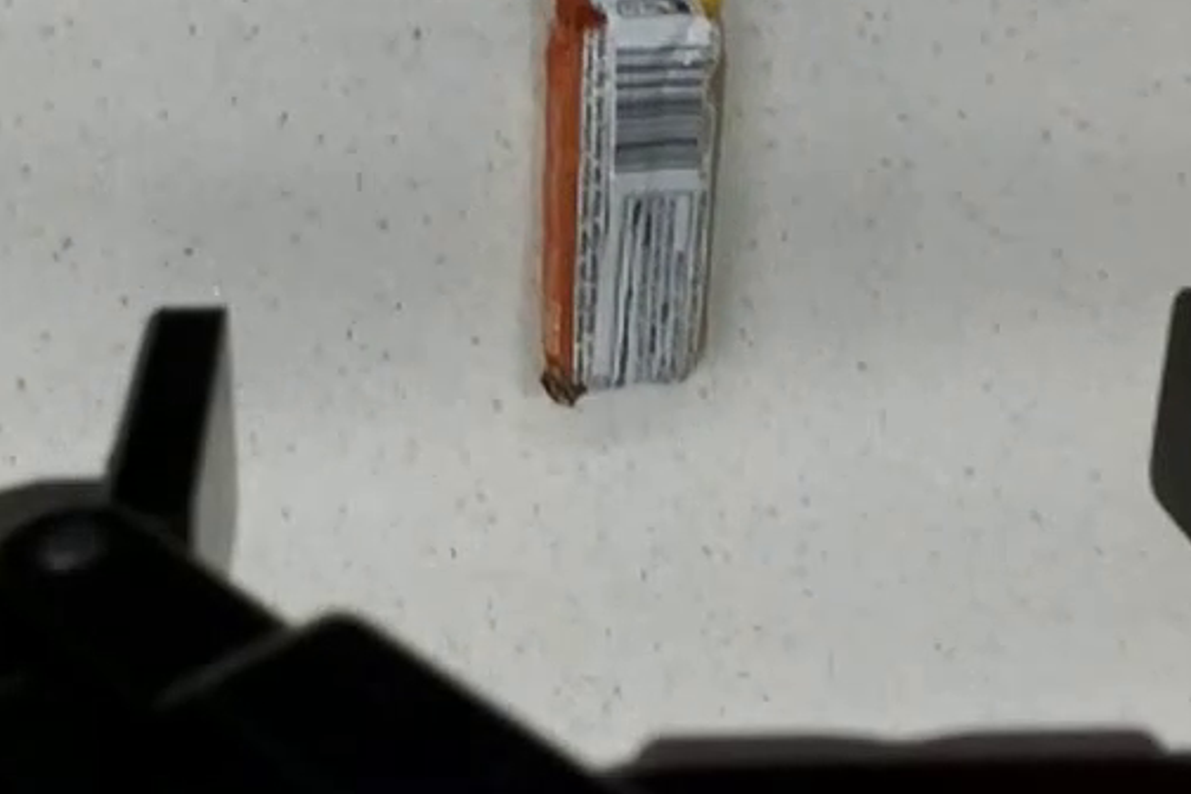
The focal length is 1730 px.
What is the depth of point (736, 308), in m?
0.47
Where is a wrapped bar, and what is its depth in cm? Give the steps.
Pixel: (636, 166)
Edges: (539, 174), (714, 179)
Span in the image = sqrt((714 - 539)**2 + (179 - 174)**2) = 175 px
Real span ~ 4.4 cm
Distance from the camera = focal length * real span / span in the image = 1730 * 4.4 / 175 = 43.5 cm
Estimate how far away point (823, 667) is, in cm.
51.7
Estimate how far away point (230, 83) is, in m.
0.44
